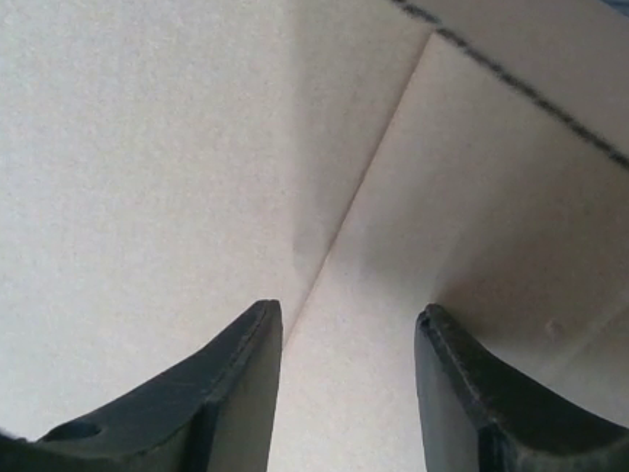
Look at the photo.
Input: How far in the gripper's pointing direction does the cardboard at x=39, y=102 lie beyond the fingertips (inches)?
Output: 2.9
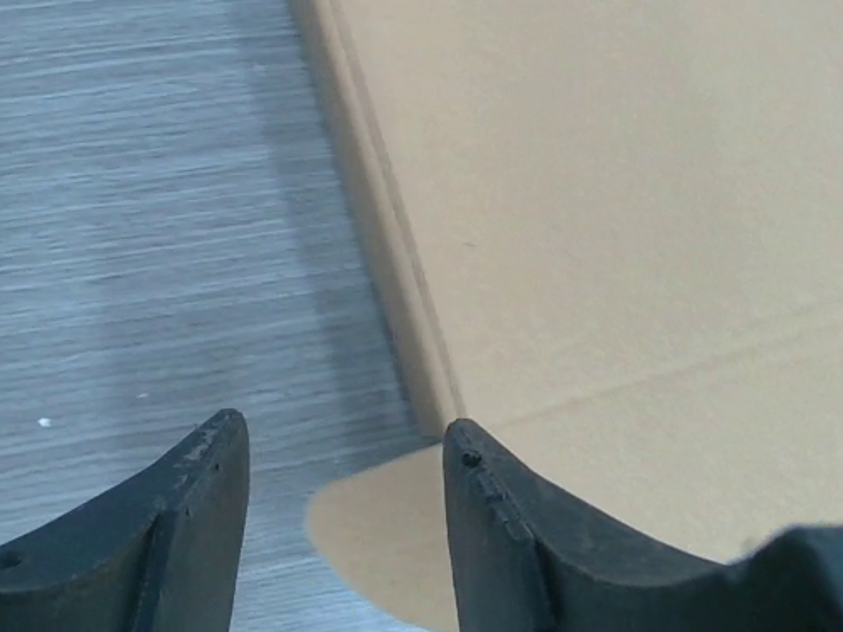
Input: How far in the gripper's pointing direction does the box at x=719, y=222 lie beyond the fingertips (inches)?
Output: 3.4
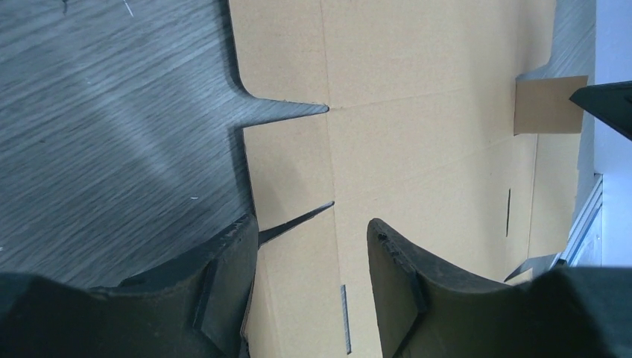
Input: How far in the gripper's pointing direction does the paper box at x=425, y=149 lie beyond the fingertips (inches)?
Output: 4.0
